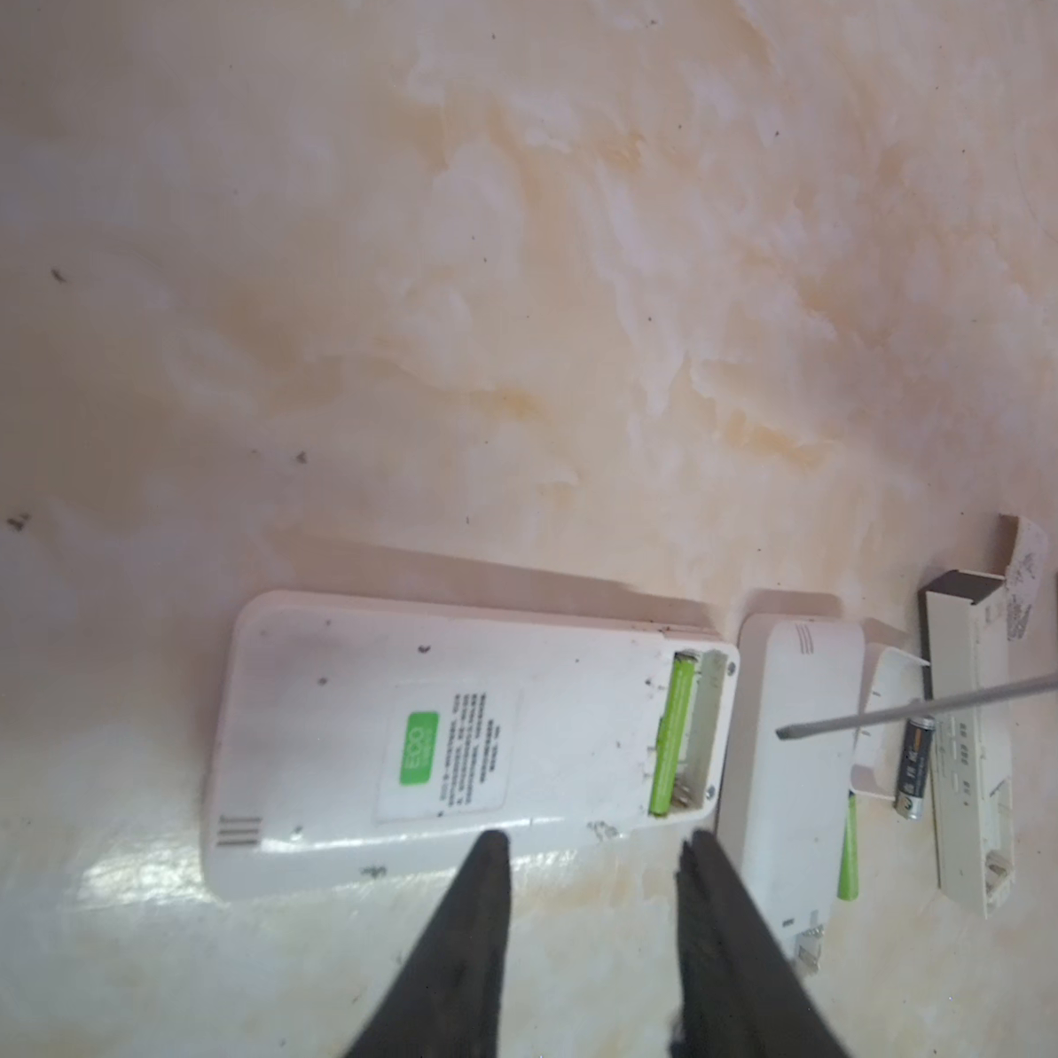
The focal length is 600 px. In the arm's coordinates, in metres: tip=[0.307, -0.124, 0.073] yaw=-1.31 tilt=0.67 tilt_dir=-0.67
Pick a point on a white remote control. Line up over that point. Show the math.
White remote control: pixel (466, 740)
Where the gripper would land: (469, 748)
Offset right in the image ≈ 0.000 m
Offset up in the image ≈ 0.002 m
Image right, in the arm's axes = (cos(yaw), sin(yaw)) = (cos(-1.31), sin(-1.31)) = (0.258, -0.966)
Image up, in the arm's axes = (-sin(yaw), cos(yaw)) = (0.966, 0.258)
Move = offset right × image right + offset up × image up = 0.000 × (0.258, -0.966) + 0.002 × (0.966, 0.258) = (0.002, 0.001) m
Target = tip + move = (0.307, -0.124) + (0.002, 0.001) = (0.309, -0.123) m
Length of the move = √(0.002² + 0.001²) = 0.002 m
Lined up before the move (within 0.02 m)? 0.002 < 0.02, so yes
